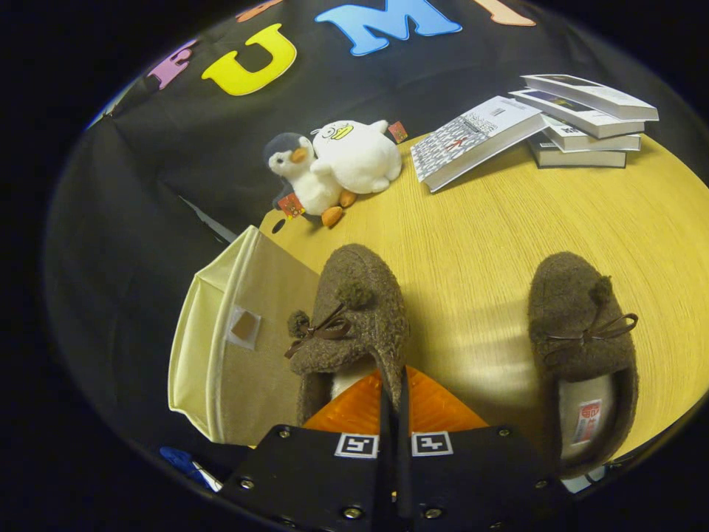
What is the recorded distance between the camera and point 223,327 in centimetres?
18.0

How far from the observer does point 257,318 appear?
21.7 centimetres

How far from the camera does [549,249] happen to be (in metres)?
0.215

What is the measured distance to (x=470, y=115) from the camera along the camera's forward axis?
0.344 m

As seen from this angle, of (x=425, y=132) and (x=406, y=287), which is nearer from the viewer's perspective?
(x=406, y=287)

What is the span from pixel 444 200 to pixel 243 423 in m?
0.414

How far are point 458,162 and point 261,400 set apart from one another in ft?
1.385

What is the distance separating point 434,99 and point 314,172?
47.5cm

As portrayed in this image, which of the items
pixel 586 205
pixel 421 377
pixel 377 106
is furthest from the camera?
pixel 377 106

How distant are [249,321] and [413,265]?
0.223 meters

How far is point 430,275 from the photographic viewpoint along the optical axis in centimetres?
30.0

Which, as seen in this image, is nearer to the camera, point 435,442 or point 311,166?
point 435,442

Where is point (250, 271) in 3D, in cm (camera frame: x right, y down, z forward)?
(-10.7, 0.5, 23.3)

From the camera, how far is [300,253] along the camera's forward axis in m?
0.531

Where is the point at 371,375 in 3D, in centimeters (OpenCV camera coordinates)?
(0.8, 7.2, 12.5)

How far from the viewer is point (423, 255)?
1.061 feet

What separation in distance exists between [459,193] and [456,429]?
0.364 meters

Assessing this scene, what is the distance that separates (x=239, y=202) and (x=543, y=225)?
3.295ft

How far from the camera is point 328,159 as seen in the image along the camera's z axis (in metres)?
0.421

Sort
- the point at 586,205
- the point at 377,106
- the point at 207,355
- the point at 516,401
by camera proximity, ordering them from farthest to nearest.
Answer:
the point at 377,106
the point at 207,355
the point at 586,205
the point at 516,401

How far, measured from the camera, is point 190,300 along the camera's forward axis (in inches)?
12.79

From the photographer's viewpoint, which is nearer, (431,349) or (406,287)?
(431,349)

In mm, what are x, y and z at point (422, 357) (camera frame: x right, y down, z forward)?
(75, 119, 249)
